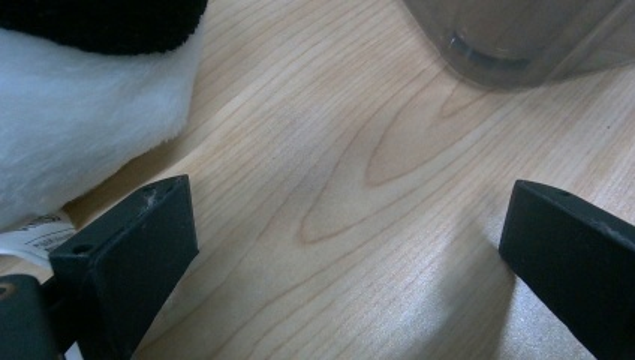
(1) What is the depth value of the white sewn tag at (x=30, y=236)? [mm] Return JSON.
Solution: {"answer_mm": 71}
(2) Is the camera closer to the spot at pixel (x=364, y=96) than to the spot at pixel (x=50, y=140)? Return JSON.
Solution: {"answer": false}
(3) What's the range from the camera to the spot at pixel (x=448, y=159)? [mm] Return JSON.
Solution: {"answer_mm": 110}
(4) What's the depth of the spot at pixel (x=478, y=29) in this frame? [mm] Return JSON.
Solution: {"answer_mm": 135}
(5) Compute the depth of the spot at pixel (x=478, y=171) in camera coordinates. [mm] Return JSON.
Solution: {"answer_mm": 108}
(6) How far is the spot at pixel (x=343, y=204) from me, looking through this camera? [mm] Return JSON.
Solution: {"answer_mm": 102}
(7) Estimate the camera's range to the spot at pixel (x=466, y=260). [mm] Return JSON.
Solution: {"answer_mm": 95}
